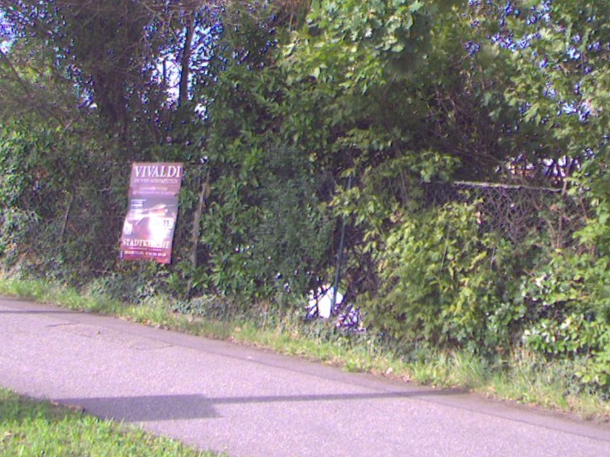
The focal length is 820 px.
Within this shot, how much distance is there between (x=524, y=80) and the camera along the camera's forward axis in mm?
6855

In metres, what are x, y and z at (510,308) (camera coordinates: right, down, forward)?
(1.90, 0.72, 7.53)

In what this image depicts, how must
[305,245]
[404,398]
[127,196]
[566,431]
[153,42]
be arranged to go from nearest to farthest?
1. [566,431]
2. [404,398]
3. [305,245]
4. [153,42]
5. [127,196]

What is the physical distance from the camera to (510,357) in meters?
7.43

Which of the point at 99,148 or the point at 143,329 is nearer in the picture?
the point at 143,329

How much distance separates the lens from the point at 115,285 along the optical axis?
33.4ft

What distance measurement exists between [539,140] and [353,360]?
277 centimetres

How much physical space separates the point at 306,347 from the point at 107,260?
4507 millimetres

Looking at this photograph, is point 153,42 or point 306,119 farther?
point 153,42

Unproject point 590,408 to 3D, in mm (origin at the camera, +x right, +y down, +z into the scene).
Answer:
(2381, 1446, 6755)

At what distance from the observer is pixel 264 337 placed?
28.4 feet

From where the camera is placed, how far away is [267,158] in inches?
369

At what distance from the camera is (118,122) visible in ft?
37.2

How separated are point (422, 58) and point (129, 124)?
8074 millimetres

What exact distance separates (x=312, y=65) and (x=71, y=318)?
3984 mm

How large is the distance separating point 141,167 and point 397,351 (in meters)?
4.20

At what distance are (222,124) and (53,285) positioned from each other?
323 centimetres

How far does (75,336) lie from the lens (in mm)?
8115

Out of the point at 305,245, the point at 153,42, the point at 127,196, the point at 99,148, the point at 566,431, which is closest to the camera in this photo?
the point at 566,431

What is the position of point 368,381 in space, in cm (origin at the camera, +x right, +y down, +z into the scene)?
(57, 132, 732)

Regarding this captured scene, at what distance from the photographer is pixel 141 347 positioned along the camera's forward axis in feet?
25.8

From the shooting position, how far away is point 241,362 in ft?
25.2
